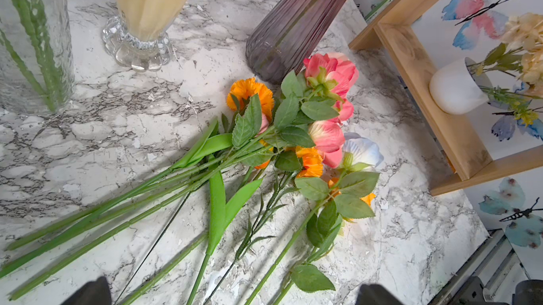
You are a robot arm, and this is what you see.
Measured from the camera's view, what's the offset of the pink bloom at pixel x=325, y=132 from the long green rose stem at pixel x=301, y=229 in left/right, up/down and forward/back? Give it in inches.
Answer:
1 in to the right; 5 in up; 0 in forward
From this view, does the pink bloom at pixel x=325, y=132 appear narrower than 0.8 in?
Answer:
No
